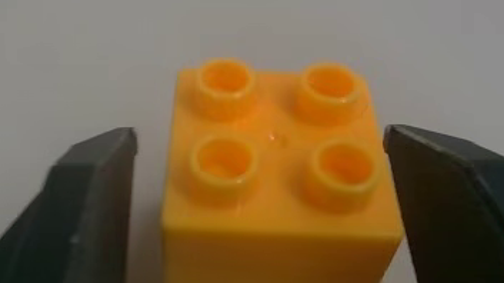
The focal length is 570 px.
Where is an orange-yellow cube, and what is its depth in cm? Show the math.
Position in the image: (283, 227)
Edge pixels: (165, 202), (399, 212)
Span in pixels = sqrt((399 - 165)^2 + (212 - 202)^2) = 234 px
True span: about 3.2 cm
Distance from the camera = focal length * true span / span in pixels = 570 * 3.2 / 234 = 7.8 cm
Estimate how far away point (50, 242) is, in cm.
6.6
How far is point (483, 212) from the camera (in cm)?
7.0
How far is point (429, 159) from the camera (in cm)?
8.7
